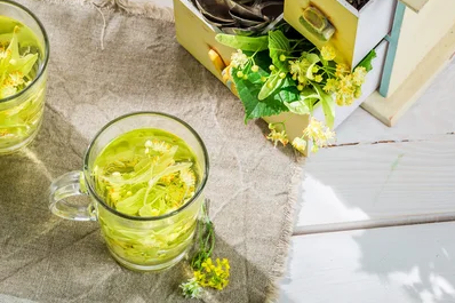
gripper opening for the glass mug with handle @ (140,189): 102mm.
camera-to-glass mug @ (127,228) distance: 944mm.
